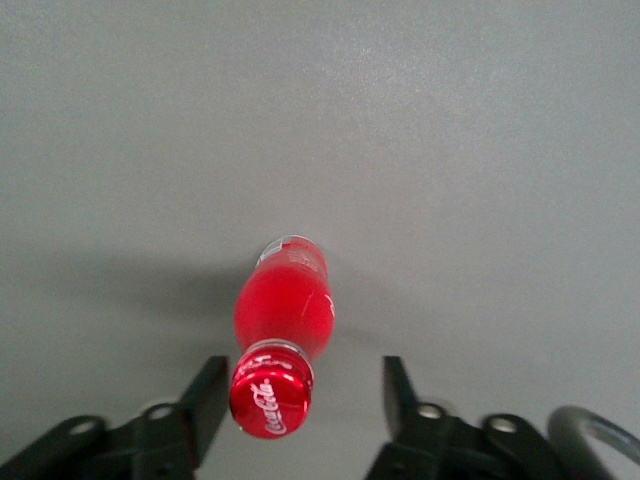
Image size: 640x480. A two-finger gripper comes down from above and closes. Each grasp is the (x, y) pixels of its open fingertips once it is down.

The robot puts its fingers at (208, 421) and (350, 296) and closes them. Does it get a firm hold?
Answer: Yes

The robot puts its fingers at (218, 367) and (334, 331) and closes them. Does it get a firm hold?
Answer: Yes

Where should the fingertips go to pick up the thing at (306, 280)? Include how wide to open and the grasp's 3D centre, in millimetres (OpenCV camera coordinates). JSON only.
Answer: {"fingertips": [[218, 341], [340, 350]], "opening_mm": 46, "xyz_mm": [-17, 40, 145]}

